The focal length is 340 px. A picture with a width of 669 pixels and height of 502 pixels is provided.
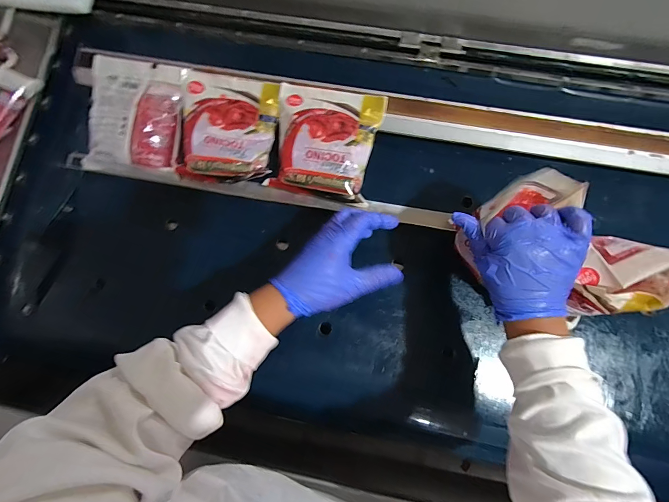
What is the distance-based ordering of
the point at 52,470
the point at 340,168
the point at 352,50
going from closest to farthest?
the point at 52,470 → the point at 340,168 → the point at 352,50

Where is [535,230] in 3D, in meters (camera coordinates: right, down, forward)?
(0.181, -0.019, 0.306)

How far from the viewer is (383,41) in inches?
20.55

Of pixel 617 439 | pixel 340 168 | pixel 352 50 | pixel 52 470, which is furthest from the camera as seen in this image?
pixel 352 50

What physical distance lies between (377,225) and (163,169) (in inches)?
13.06

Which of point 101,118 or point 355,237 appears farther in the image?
point 101,118

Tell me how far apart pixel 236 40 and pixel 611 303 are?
0.609m

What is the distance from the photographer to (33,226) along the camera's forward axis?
53.1 cm

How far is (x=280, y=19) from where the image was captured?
1.762 ft

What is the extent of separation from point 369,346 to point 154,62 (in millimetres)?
516

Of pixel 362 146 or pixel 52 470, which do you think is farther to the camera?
pixel 362 146

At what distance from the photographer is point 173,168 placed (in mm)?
499

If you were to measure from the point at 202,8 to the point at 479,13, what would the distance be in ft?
1.384

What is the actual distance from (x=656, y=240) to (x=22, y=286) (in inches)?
36.75

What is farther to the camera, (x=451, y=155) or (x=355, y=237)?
(x=451, y=155)

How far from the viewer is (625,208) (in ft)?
1.586

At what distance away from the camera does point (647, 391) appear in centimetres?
44.3

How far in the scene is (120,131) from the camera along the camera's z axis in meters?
0.480

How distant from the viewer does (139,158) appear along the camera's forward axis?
48.2 cm

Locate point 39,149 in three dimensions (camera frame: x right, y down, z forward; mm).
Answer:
(-460, -158, 530)

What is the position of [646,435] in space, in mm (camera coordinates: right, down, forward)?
(398, 235, 435)

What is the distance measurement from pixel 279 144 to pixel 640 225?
1.720 ft

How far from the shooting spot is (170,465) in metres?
0.290
